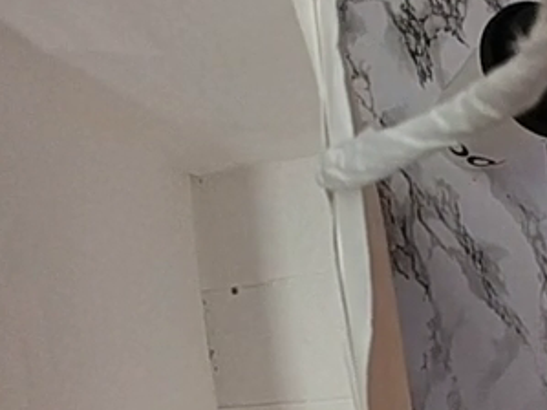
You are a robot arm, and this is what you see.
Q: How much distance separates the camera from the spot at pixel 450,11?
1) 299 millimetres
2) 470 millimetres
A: 2
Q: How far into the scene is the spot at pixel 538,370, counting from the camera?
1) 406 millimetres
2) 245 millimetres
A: 1
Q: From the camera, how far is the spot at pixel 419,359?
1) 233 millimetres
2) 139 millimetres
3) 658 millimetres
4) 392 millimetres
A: 4
